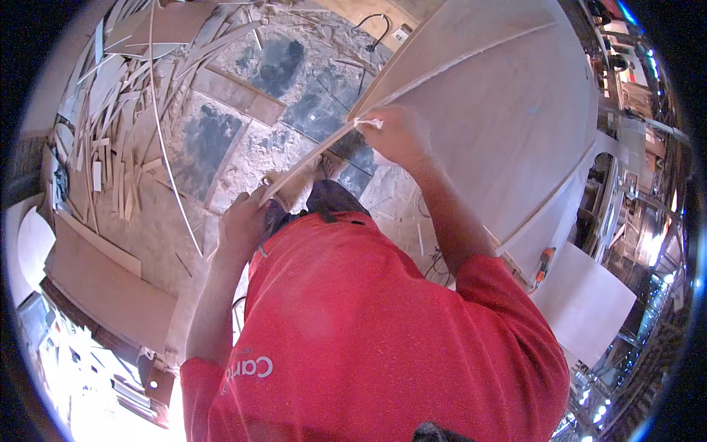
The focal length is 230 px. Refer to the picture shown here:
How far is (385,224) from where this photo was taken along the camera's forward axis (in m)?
1.57

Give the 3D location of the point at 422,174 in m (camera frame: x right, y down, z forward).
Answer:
(0.105, -0.085, 0.331)

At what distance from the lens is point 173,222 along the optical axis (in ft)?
3.41

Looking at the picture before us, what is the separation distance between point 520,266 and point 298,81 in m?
1.51

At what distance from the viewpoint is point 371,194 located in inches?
56.20

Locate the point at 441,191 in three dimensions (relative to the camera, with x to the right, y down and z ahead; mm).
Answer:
(137, -59, 336)

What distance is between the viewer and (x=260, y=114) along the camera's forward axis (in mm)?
1048

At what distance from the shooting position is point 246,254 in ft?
1.11

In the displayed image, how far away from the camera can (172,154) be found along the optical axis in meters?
0.92

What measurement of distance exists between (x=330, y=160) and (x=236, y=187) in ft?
1.87

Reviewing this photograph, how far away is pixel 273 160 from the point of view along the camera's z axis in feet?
3.88

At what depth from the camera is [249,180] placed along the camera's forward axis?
1.18 m

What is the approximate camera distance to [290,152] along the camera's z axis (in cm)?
119.9

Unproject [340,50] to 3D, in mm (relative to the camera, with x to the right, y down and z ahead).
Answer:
(-83, -1099, 1071)
